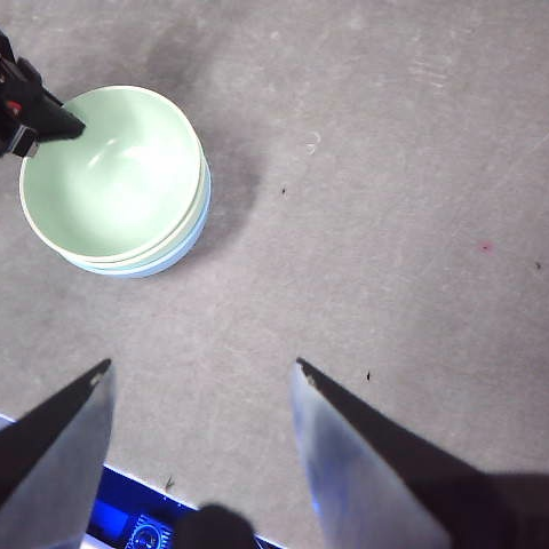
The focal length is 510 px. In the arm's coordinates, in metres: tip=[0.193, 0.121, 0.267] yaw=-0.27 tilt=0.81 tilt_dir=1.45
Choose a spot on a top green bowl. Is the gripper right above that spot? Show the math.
Top green bowl: pixel (105, 195)
Going straight down, the gripper lands at: (256, 457)
Error right in the image ≈ -0.118 m
Error up in the image ≈ 0.205 m
Image right, in the arm's axes = (cos(yaw), sin(yaw)) = (cos(-0.27), sin(-0.27)) = (0.964, -0.267)
Image up, in the arm's axes = (-sin(yaw), cos(yaw)) = (0.267, 0.964)
Move = error right × image right + error up × image up = -0.118 × (0.964, -0.267) + 0.205 × (0.267, 0.964) = (-0.059, 0.229) m
Target = tip + move = (0.193, 0.121) + (-0.059, 0.229) = (0.134, 0.350) m
Distance to move = √((-0.059)² + 0.229²) = 0.236 m
Lined up (within 0.02 m)? 0.236 ≥ 0.02, so no
